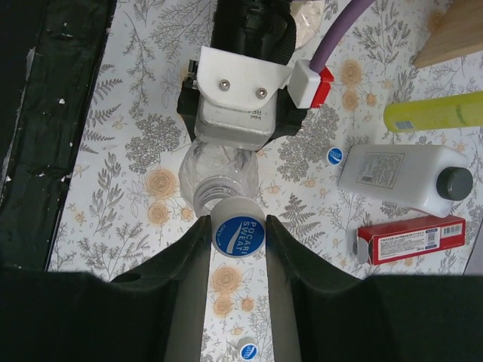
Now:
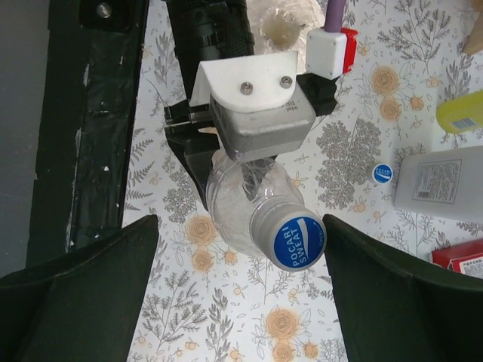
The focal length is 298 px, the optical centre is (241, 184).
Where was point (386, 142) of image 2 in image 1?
[341, 129]
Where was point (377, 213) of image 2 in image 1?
[323, 190]
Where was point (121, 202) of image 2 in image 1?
[76, 142]
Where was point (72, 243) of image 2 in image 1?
[8, 179]
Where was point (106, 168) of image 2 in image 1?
[62, 101]
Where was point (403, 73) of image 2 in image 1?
[366, 70]
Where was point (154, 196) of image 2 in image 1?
[115, 141]
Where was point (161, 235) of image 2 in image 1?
[117, 183]
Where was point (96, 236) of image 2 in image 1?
[41, 175]
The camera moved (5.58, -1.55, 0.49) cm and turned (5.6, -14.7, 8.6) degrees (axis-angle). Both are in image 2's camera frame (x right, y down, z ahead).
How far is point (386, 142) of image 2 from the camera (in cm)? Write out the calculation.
Match in image 1: (341, 129)
Lens distortion: small
With the camera's turn undone = (341, 129) rotated by (-5.6, 14.7, -8.6) degrees = (425, 132)
Shift in x = 425 − 386 = 39 px
Pixels from centre = 425 − 241 = 184 px
Depth = (focal length × move right − pixels from centre × move ahead) / shift = (298 × 5.58 − 184 × 0.49) / 39 = (1662.84 − 90.16) / 39 = 1572.68 / 39 = 40.3 cm
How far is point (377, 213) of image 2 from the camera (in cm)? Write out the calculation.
Match in image 1: (323, 190)
Lens distortion: small
With the camera's turn undone = (323, 190) rotated by (-5.6, 14.7, -8.6) degrees = (416, 202)
Shift in x = 416 − 377 = 39 px
Pixels from centre = 416 − 241 = 175 px
Depth = (focal length × move right − pixels from centre × move ahead) / shift = (298 × 5.58 − 175 × 0.49) / 39 = (1662.84 − 85.75) / 39 = 1577.09 / 39 = 40.4 cm
